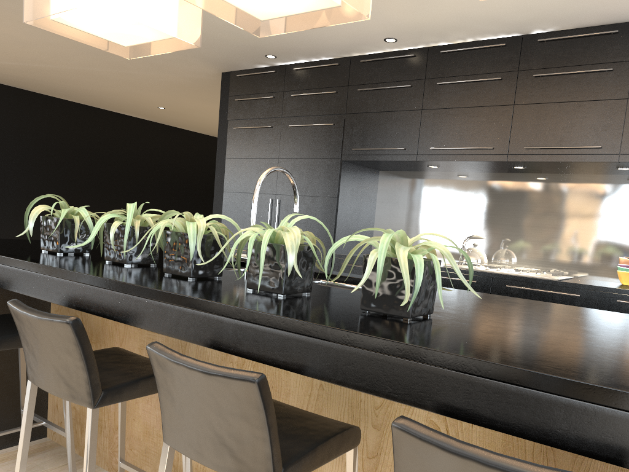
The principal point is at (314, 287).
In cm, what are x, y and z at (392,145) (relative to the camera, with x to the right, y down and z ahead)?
(64, -117, 446)

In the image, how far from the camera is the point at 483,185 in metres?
4.73

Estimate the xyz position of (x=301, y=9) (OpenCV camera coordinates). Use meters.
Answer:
(-0.05, -1.04, 2.04)

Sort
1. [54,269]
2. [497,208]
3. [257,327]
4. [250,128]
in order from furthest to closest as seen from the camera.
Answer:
[250,128] → [497,208] → [54,269] → [257,327]

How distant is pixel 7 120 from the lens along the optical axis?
7.18 metres

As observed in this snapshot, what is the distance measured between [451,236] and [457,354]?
4.10m

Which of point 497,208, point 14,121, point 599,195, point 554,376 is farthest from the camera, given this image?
point 14,121

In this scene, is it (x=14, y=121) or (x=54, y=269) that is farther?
(x=14, y=121)

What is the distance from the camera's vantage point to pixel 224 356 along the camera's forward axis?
2.14m

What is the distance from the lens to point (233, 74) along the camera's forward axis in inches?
214

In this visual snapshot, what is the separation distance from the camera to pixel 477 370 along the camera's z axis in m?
0.96

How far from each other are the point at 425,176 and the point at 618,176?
5.17 ft

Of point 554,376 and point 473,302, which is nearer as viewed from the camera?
point 554,376

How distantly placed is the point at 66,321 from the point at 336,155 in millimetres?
3600

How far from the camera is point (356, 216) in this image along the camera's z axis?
16.7 ft

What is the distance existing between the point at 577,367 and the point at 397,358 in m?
0.32

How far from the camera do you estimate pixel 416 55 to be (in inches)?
169

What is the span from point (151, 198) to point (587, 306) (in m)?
7.39

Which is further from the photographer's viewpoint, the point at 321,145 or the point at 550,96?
the point at 321,145

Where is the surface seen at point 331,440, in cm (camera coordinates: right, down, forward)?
(4, 39, 138)

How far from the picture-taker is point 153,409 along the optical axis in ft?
7.94

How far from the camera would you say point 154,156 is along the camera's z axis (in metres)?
9.14

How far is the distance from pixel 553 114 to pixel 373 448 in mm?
2994
